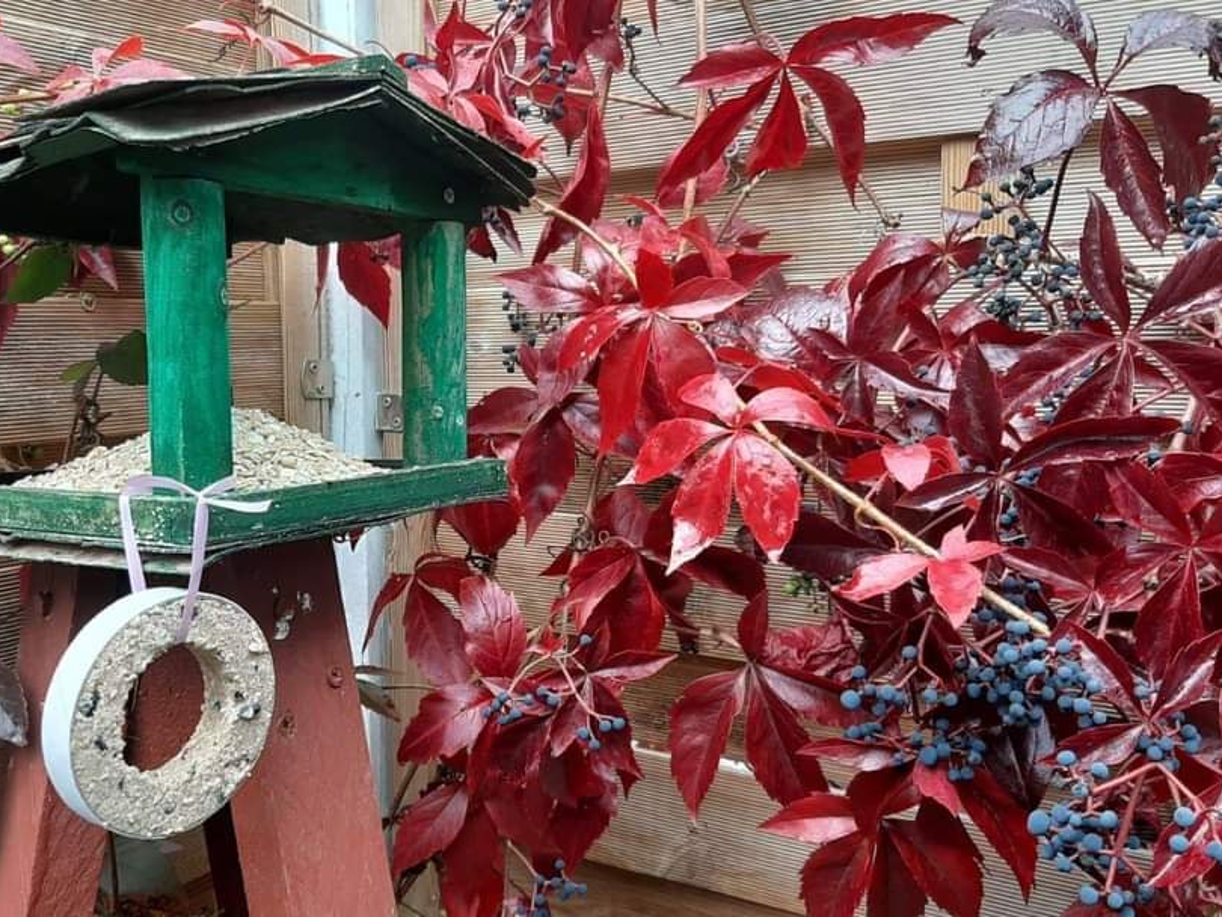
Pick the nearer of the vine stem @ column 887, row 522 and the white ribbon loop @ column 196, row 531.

Should be the white ribbon loop.

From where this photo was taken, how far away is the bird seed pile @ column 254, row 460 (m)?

0.697 m from the camera.

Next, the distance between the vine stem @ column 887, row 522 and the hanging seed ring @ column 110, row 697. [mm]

~390 mm

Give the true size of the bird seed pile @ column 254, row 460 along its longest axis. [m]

Looks like 0.205 m.

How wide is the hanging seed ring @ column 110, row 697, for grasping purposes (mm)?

My estimate is 118 mm.

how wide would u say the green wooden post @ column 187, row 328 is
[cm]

3.8 cm wide.

